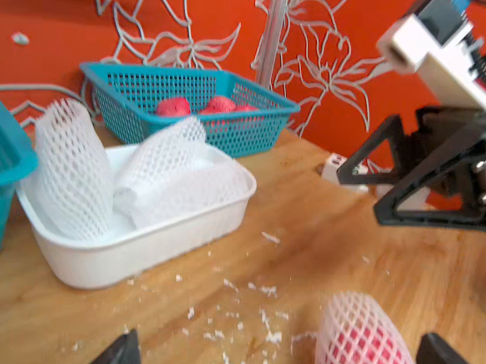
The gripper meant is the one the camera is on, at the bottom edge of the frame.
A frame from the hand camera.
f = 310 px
**Question:** By how much should the gripper move forward to bring its tips level with the white tray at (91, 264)?
(1) 0.20 m (2) 0.14 m (3) 0.40 m (4) 0.28 m
**Answer:** 2

**Question:** Does the white tray lie left or right of the jaws?
(1) right (2) left
**Answer:** 2

